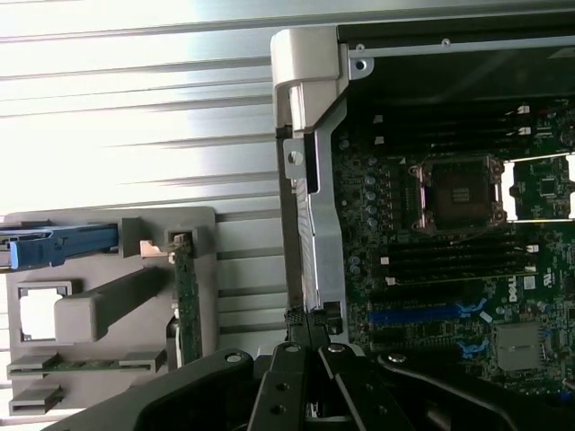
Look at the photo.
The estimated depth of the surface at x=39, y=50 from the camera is 364 millimeters.
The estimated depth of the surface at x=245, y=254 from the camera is 372 millimeters.
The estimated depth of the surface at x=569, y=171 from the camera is 313 millimeters.
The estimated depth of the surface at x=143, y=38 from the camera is 364 millimeters.
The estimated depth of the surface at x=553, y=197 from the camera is 356 millimeters.
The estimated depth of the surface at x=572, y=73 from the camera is 290 millimeters.
